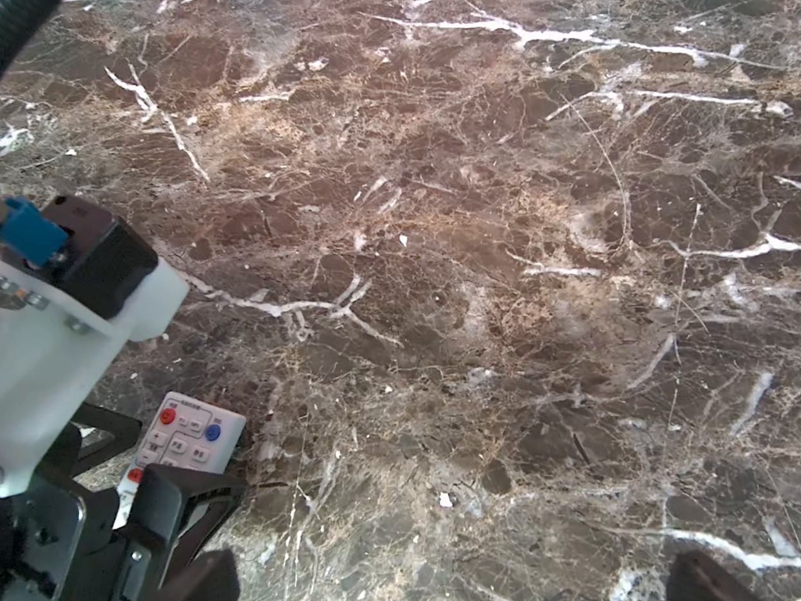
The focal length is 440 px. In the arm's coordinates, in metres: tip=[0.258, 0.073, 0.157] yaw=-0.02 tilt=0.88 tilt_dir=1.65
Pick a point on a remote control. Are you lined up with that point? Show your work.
Remote control: at (193, 432)
Going straight down, the gripper lands at: (476, 545)
Gap right in the picture ≈ -0.159 m
Gap up in the picture ≈ 0.055 m
Picture right, in the arm's axes = (cos(yaw), sin(yaw)) = (cos(-0.02), sin(-0.02)) = (1.000, -0.020)
Picture up, in the arm's axes = (-sin(yaw), cos(yaw)) = (0.020, 1.000)
Move = gap right × picture right + gap up × picture up = -0.159 × (1.000, -0.020) + 0.055 × (0.020, 1.000) = (-0.158, 0.058) m
Target = tip + move = (0.258, 0.073) + (-0.158, 0.058) = (0.100, 0.131) m
Distance to move = √((-0.158)² + 0.058²) = 0.168 m
Lined up (within 0.02 m)? 0.168 ≥ 0.02, so no
